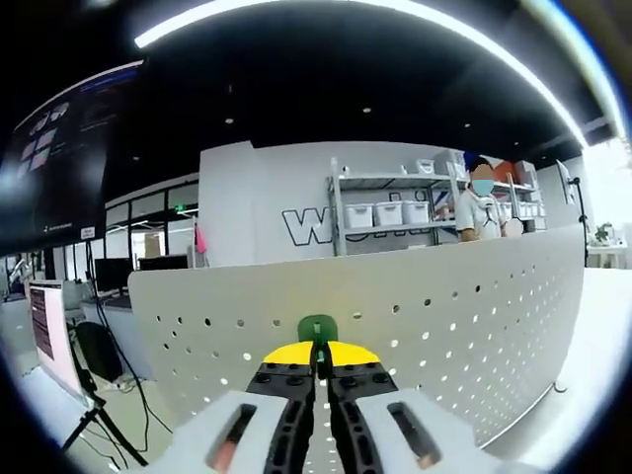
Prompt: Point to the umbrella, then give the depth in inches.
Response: I can't tell, because I don't see any umbrella.

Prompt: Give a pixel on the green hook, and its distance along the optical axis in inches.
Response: x=317, y=327, 4.8 in

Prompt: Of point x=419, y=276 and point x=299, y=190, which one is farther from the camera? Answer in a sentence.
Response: As for point x=299, y=190 and point x=419, y=276, the farther away is point x=299, y=190.

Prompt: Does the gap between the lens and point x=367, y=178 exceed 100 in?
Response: No

